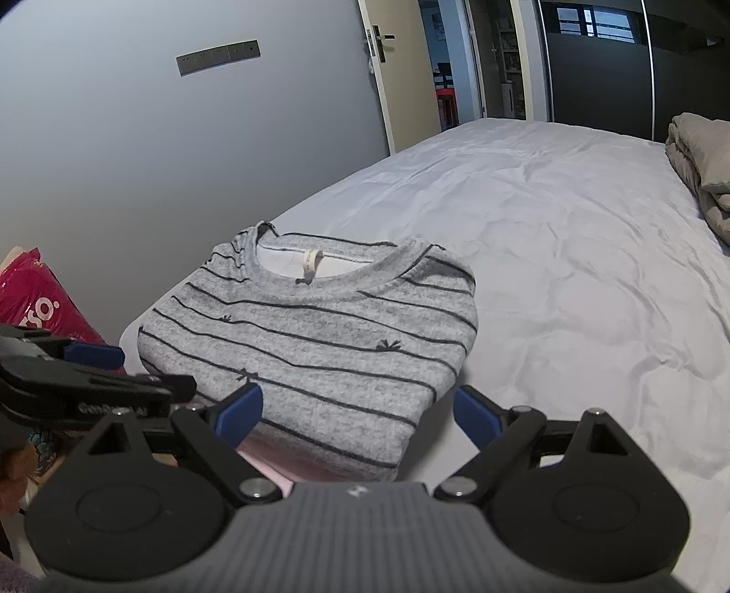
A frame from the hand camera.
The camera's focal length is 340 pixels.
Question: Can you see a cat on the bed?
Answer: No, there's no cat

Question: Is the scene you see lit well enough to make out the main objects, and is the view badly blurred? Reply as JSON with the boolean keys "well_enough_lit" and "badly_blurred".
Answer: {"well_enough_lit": true, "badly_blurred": false}

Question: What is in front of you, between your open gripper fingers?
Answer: A grey garment with dark stripes

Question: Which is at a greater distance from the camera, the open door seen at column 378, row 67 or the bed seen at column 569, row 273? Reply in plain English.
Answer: Of the open door seen at column 378, row 67 and the bed seen at column 569, row 273, the one with the larger depth is the open door.

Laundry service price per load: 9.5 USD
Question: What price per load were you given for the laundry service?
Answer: 9.5 USD

